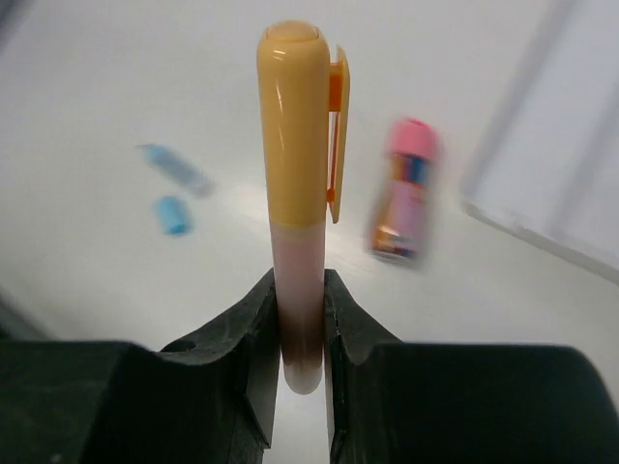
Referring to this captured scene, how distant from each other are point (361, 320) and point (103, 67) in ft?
1.785

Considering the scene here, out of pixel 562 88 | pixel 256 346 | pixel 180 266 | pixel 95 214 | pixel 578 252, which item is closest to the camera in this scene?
pixel 256 346

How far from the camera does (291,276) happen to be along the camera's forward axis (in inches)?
4.03

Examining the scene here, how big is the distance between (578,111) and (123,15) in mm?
549

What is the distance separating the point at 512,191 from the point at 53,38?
0.615 meters

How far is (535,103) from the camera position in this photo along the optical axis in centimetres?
35.5

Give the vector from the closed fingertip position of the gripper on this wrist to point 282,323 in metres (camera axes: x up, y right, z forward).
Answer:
(-0.004, -0.003, -0.057)

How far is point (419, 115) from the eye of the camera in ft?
1.255

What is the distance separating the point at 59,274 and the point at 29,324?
69 millimetres

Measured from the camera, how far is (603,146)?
33.4cm

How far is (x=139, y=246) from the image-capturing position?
43.0cm

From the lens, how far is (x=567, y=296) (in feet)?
1.063

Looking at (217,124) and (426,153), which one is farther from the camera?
(217,124)

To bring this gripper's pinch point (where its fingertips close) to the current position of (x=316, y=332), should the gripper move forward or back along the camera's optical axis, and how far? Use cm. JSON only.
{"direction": "back", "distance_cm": 6.3}

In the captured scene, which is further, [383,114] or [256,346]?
[383,114]

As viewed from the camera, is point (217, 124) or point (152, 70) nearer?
point (217, 124)

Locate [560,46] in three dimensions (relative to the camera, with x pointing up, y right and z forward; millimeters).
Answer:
(174, 232, 359)

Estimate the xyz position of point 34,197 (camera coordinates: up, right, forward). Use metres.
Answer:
(0.040, -0.361, 0.478)

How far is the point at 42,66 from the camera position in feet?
1.689

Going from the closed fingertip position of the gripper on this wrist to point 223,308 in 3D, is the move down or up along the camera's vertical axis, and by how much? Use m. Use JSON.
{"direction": "down", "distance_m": 0.064}

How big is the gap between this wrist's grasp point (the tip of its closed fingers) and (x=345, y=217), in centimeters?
23.7

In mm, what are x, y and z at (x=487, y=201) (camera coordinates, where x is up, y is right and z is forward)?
(26, 157, 350)

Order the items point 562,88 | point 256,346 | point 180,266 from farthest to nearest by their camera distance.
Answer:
1. point 180,266
2. point 562,88
3. point 256,346

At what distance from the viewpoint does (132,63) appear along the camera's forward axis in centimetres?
47.9

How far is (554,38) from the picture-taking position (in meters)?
0.362

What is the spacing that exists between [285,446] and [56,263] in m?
0.481

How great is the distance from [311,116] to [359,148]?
0.324 metres
